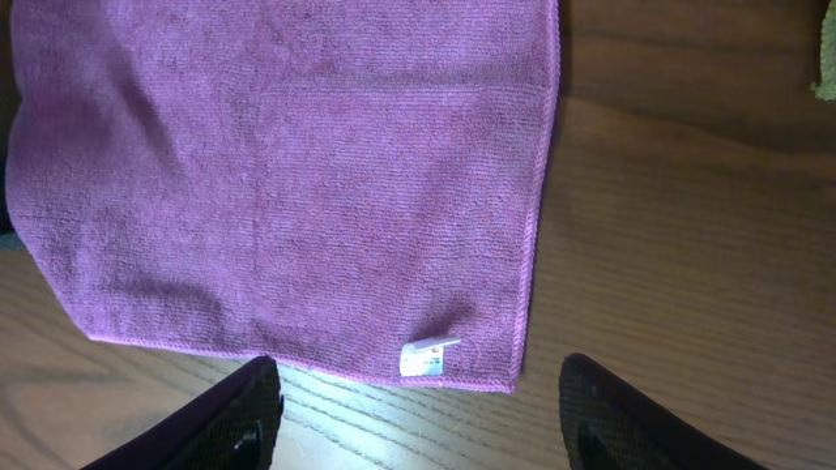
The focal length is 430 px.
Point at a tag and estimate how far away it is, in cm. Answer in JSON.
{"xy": [422, 353], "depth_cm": 19.8}
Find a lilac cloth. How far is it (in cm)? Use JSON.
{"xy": [277, 158], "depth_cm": 21.2}
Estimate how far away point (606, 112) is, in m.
0.180
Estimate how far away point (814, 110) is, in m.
0.163
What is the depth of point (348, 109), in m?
0.203
